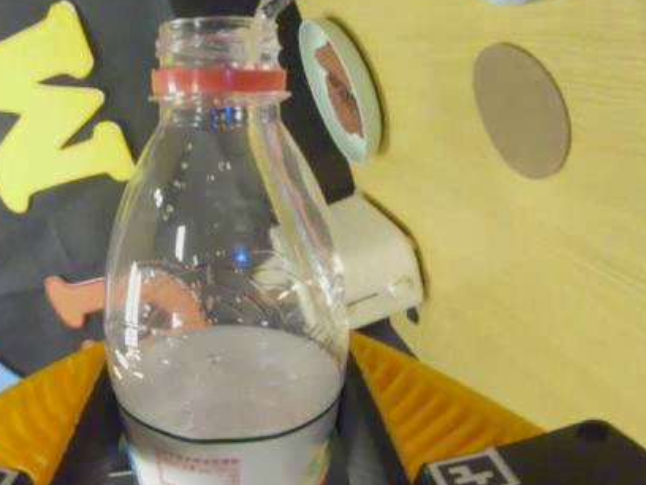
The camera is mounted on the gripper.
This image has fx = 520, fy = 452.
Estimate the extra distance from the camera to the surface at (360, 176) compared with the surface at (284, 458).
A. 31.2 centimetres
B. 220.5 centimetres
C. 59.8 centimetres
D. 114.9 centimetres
C
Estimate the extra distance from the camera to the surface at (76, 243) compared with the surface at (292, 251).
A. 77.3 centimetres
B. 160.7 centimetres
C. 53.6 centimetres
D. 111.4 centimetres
A
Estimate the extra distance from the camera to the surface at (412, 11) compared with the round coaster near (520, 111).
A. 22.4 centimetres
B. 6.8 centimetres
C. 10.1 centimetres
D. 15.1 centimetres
B
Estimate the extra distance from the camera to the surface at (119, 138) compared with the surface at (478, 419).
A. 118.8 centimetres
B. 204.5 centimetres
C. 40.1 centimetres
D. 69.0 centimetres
D
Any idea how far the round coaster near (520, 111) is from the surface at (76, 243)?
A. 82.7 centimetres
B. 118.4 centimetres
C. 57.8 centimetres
A
